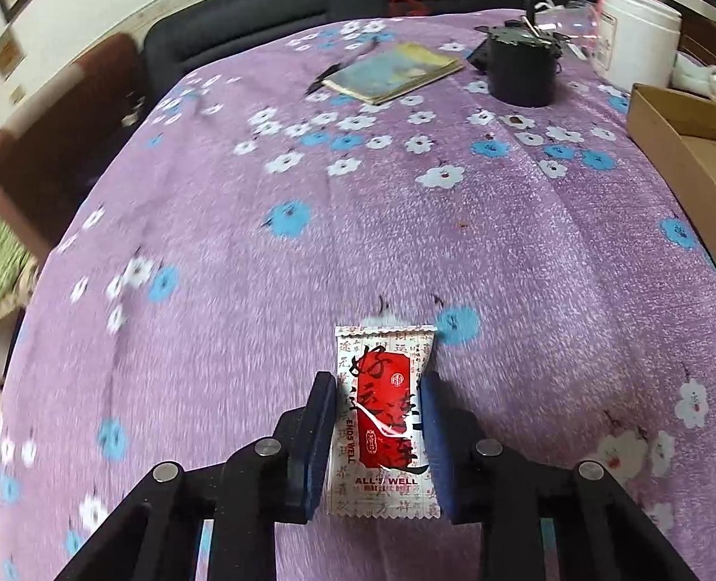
[INFO] the spot at pixel <544, 48> vs the spot at pixel <310, 81> nearer: spot at pixel <544, 48>
[INFO] the spot at pixel <162, 458> vs the spot at pixel <285, 34> nearer: spot at pixel <162, 458>
[INFO] the spot at pixel <470, 74> vs the spot at pixel <142, 347> nearer: spot at pixel <142, 347>
[INFO] the spot at pixel <600, 176> range from camera (cm): 16
